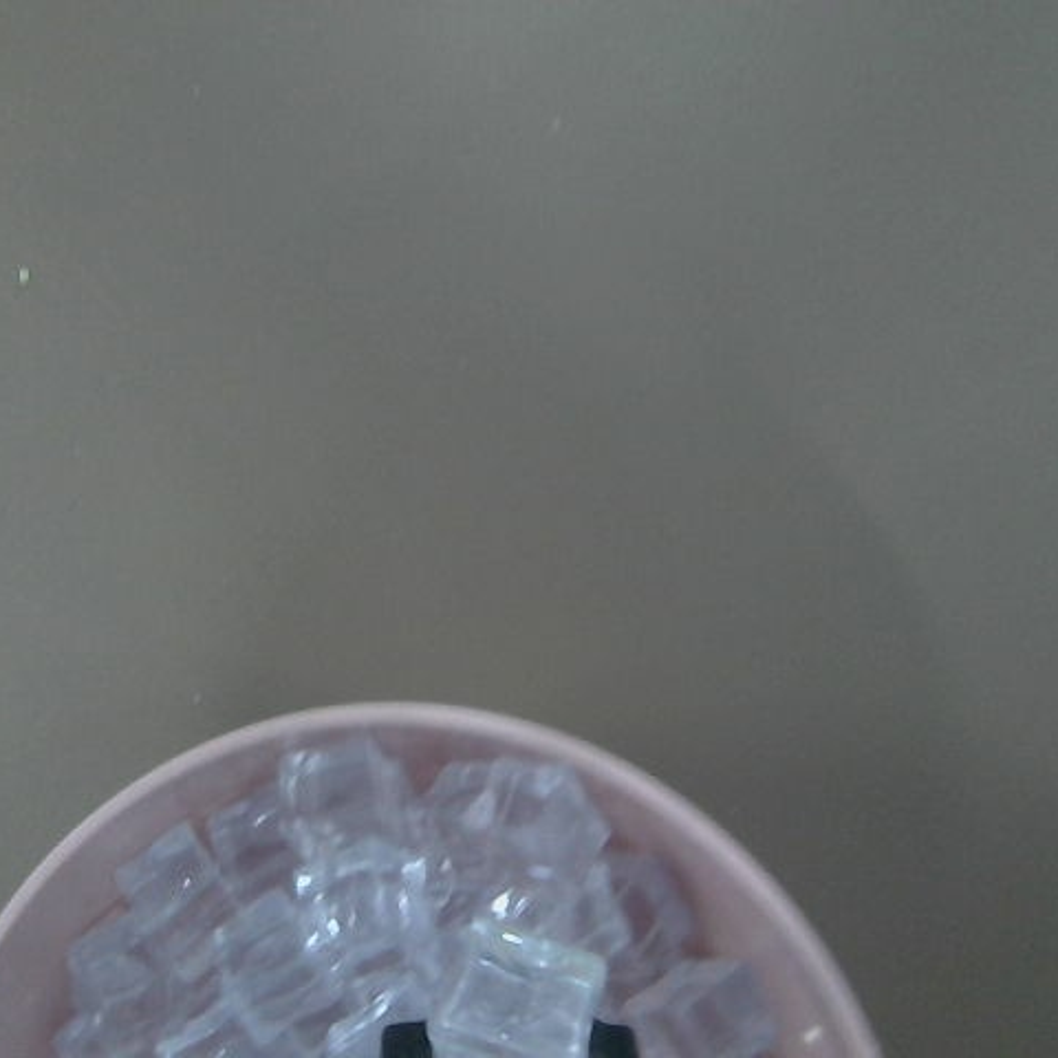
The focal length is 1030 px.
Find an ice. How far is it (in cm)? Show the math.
Position in the image: (710, 1026)
Opposite edges: (627, 1008), (765, 1008)
Size in the image = 765 - 627 = 138 px
Actual size ≈ 3.0 cm
Distance = focal length × actual size / size in the image = 1030 × 3.0 / 138 = 22.4 cm
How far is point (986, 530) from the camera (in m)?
0.291
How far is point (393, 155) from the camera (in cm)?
32.5
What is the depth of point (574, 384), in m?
0.310
